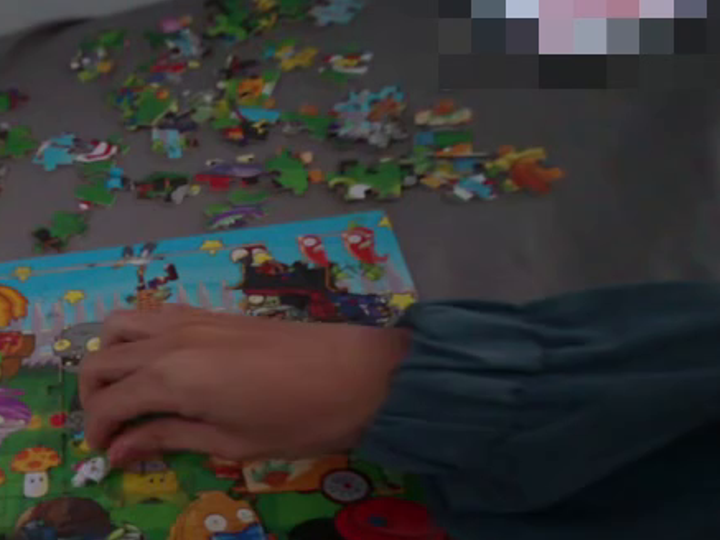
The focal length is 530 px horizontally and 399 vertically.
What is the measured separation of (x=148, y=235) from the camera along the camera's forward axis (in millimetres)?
299

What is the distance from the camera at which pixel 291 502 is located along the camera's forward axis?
0.21 meters

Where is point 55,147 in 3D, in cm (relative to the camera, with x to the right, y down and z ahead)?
(-18.6, -11.3, 33.5)

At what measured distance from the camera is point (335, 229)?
0.32 metres

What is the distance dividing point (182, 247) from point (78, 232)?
65 mm

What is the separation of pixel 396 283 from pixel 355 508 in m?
0.14

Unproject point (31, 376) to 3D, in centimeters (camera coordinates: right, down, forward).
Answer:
(-15.3, 6.2, 22.6)

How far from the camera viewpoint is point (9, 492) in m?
0.18

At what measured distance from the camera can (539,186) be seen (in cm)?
34.7

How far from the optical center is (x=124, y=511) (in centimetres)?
18.9

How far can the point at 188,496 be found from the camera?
0.20m

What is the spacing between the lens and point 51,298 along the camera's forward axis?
262 mm

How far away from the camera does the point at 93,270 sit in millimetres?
278

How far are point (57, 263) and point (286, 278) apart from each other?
0.422 ft

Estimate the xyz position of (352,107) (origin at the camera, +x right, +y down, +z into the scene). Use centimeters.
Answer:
(-1.0, -12.0, 37.0)
